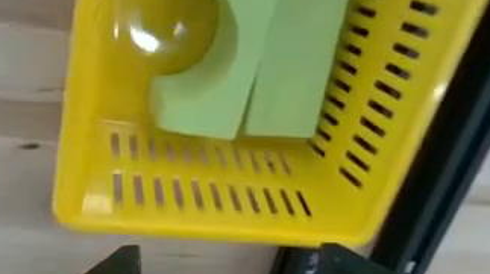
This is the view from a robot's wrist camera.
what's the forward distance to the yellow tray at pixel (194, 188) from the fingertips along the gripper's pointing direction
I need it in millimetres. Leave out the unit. 67
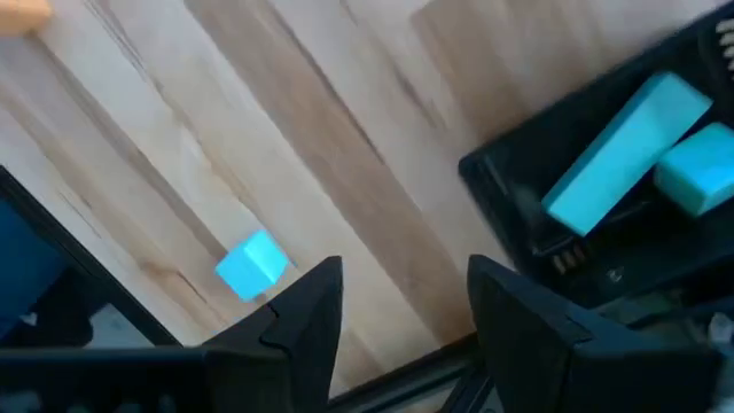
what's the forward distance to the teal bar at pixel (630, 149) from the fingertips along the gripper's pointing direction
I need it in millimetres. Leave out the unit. 105
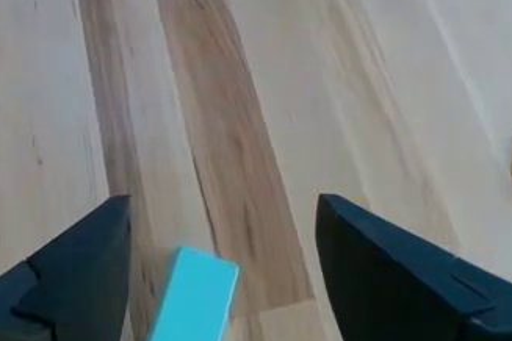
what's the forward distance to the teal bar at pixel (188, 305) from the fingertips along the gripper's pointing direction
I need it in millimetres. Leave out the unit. 80
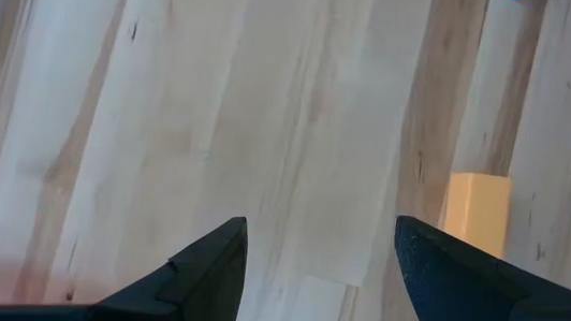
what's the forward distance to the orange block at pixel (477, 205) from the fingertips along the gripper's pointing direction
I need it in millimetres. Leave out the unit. 113
